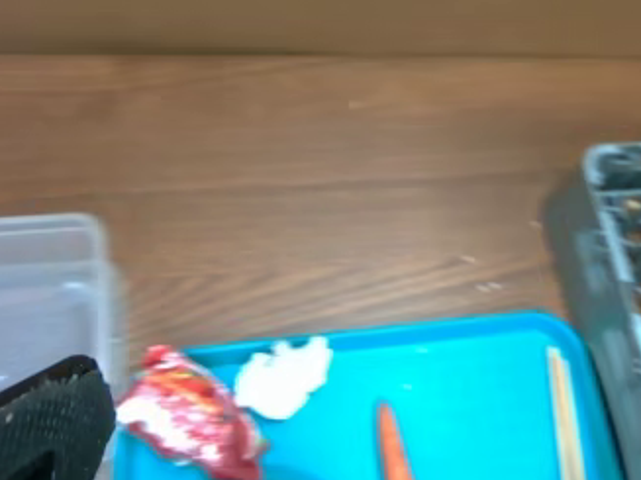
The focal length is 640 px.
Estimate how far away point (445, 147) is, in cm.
70.6
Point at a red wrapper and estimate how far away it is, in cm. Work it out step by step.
Location: (179, 410)
Edge pixels: (135, 380), (257, 461)
Size in the image = sqrt((257 - 135)^2 + (461 - 380)^2) = 146 px
True size: about 11.6 cm
Depth = focal length * true size / size in the image = 640 * 11.6 / 146 = 50.8 cm
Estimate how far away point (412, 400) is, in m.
0.564
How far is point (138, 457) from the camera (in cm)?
50.0
